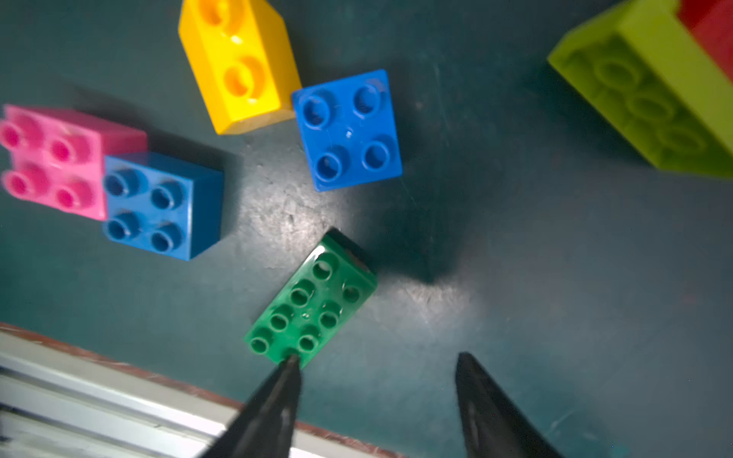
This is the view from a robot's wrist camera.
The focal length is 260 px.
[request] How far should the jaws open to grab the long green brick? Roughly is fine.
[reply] 3 cm
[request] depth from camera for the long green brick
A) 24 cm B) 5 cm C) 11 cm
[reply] C
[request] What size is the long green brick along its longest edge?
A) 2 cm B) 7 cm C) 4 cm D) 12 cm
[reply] B
